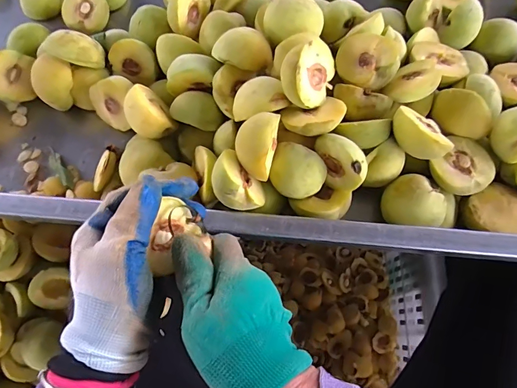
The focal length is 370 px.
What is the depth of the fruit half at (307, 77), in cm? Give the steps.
Edge pixels: (312, 38), (312, 108)
Physical size ≈ 6.2 cm
Size in pixels = 108 − 38 = 70 px
Depth = focal length × physical size / size in pixels = 370 × 6.2 / 70 = 32.8 cm
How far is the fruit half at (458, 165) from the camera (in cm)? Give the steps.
Edge pixels: (447, 137), (495, 174)
Physical size ≈ 5.9 cm
Size in pixels = √((495 − 447)² + (174 − 137)²) = 61 px
Depth = focal length × physical size / size in pixels = 370 × 5.9 / 61 = 35.8 cm
